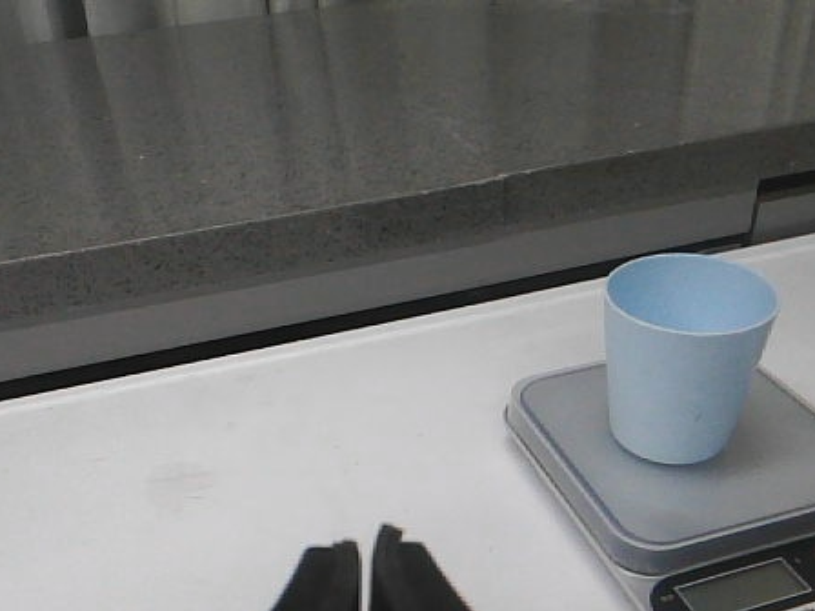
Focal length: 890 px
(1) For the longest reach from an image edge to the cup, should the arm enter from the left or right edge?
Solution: left
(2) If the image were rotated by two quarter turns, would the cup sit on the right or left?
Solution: left
